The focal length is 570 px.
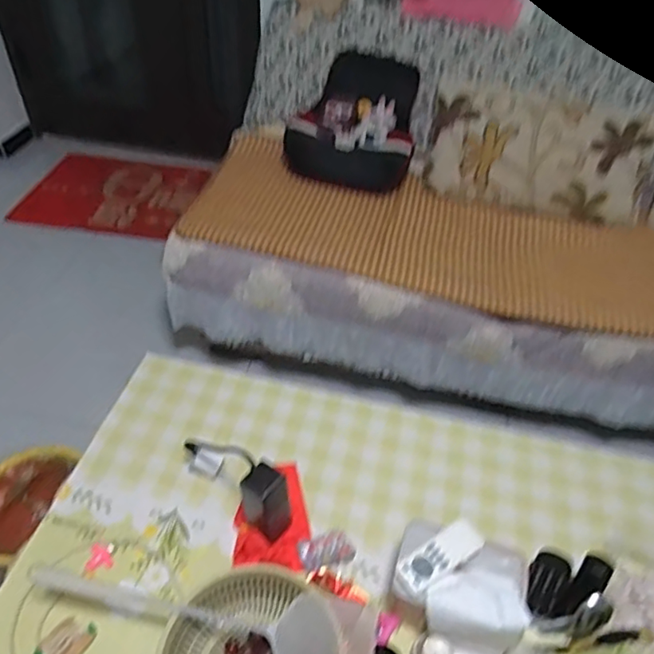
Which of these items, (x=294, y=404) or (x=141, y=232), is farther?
(x=141, y=232)

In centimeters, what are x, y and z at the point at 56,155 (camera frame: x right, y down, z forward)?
(-124.5, -79.0, 260.8)

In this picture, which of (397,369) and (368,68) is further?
(368,68)

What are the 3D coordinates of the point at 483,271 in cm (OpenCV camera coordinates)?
(42.1, -14.9, 152.6)

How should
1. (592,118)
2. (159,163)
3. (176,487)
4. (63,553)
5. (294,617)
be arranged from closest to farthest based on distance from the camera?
(294,617) < (63,553) < (176,487) < (592,118) < (159,163)

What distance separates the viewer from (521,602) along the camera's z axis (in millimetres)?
725

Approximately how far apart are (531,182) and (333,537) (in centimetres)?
123.5

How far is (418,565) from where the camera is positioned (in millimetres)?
747

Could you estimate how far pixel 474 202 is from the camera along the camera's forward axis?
1.707 metres

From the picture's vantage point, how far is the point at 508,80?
1733 mm

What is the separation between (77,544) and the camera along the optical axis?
2.767 ft

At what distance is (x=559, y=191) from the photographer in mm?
1645

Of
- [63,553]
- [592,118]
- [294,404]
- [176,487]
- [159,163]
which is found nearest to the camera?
[63,553]

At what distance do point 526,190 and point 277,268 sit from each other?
788 mm

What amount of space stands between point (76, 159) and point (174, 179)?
435 millimetres

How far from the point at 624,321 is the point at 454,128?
0.733 metres

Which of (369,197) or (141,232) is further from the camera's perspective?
(141,232)

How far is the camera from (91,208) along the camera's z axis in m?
2.281

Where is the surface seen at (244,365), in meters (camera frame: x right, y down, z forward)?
(-0.257, 0.120, 1.764)

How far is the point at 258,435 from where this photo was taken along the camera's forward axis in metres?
1.008

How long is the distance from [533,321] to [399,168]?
617 mm

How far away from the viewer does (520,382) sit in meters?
1.514

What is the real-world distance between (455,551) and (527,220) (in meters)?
1.175
